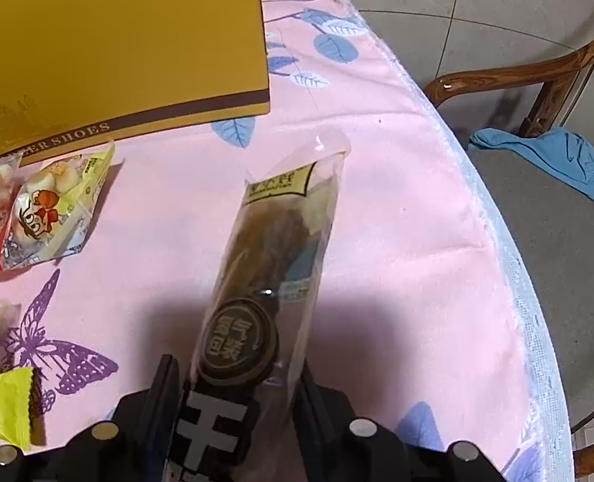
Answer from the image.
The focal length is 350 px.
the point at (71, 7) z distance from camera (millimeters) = 104
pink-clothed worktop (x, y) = (410, 221)
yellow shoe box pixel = (79, 44)
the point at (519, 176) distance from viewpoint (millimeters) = 522
